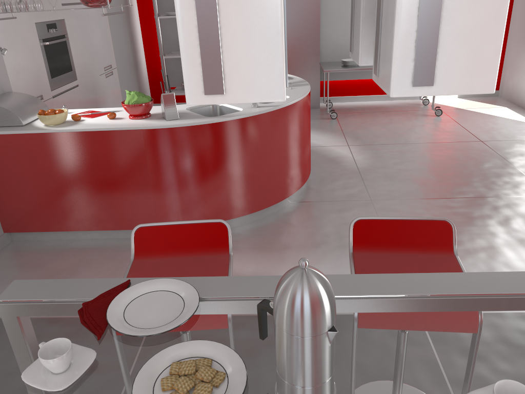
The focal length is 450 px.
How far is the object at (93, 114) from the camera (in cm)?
346.8
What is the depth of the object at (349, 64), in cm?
628.4
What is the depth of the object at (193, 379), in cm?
87.1
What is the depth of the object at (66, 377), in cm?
91.4
